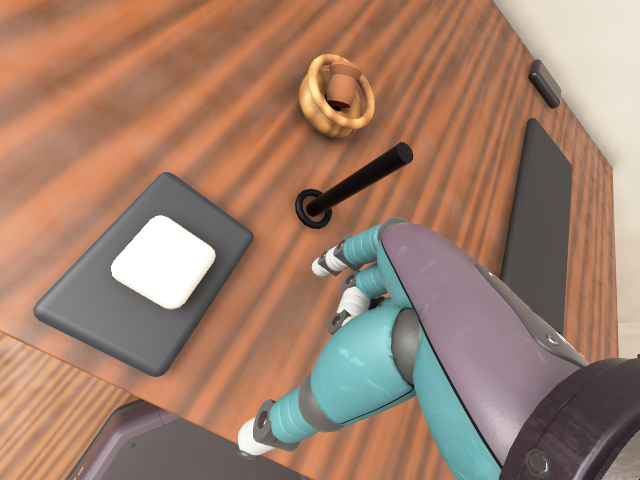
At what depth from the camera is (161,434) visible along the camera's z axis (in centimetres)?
62.7

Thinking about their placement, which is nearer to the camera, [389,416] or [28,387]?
[389,416]

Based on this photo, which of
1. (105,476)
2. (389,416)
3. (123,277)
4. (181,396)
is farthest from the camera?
(105,476)

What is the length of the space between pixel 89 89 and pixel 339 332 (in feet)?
0.901

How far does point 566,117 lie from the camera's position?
79.9 centimetres

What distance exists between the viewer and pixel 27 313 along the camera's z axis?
200 millimetres

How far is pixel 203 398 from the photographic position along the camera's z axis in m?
0.240

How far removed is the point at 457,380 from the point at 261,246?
0.236 metres

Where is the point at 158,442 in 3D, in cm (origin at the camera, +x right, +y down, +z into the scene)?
(-31.4, 39.3, 62.1)

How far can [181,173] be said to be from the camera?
27.0cm

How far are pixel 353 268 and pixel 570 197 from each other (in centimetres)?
68.0

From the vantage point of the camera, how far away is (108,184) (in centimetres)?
23.9

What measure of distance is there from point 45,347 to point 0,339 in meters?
0.773

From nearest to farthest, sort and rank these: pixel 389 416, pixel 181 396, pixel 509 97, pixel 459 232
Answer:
1. pixel 181 396
2. pixel 389 416
3. pixel 459 232
4. pixel 509 97

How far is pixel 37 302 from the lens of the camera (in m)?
0.193

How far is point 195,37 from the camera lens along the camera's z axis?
12.06 inches

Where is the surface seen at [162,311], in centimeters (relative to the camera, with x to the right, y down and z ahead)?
(-11.0, 5.0, 22.3)

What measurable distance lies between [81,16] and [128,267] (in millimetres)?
219

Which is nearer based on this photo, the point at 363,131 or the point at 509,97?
the point at 363,131

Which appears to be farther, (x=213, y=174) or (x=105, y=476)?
(x=105, y=476)

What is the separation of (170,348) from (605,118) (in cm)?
109.4

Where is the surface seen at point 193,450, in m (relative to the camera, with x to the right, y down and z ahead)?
(-0.256, 0.426, 0.648)

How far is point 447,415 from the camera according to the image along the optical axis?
7.3 centimetres
